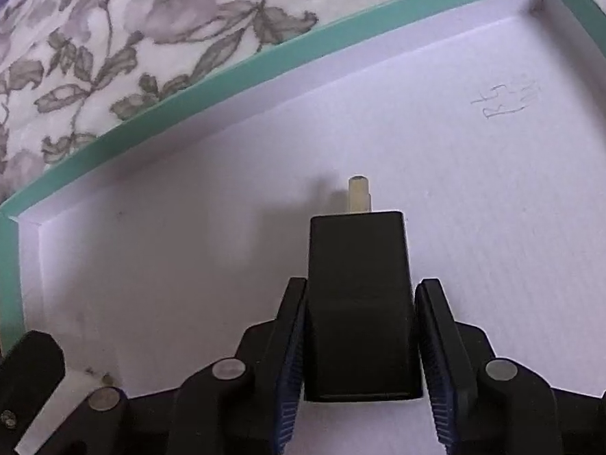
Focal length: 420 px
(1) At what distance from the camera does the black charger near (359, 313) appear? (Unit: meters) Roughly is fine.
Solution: 0.10 meters.
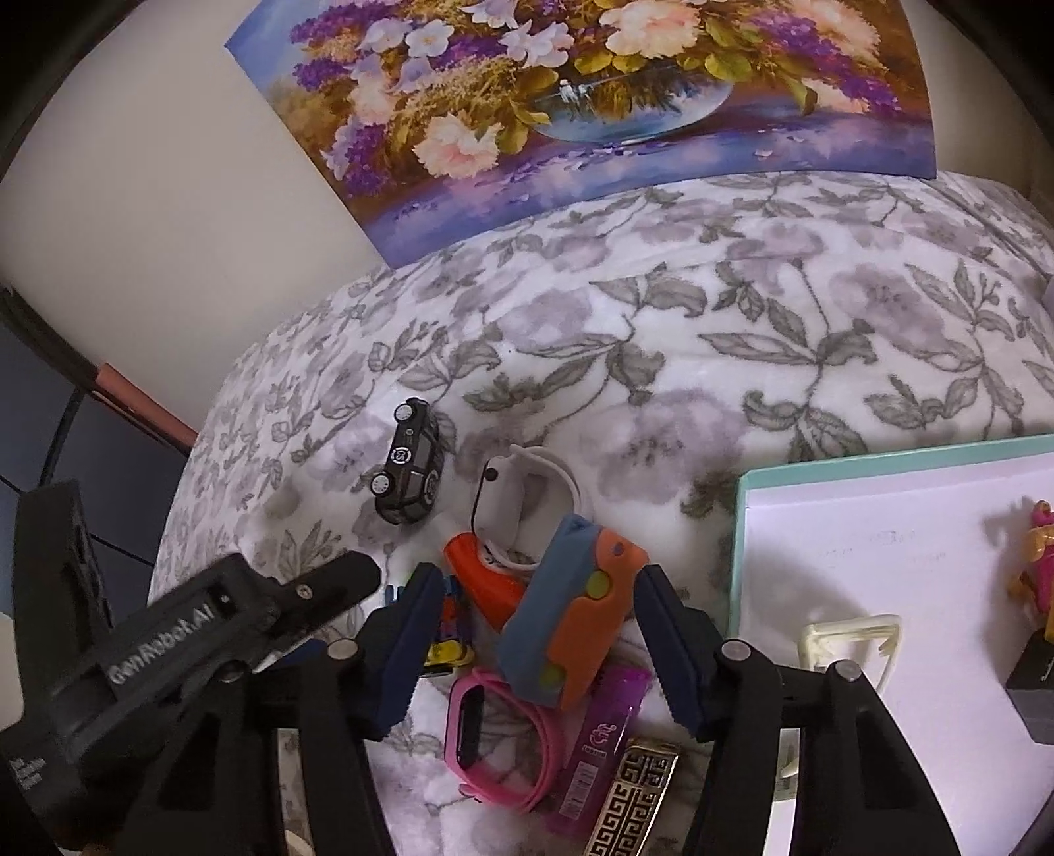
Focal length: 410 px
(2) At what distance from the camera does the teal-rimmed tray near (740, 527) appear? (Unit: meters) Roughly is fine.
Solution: 0.12 meters.
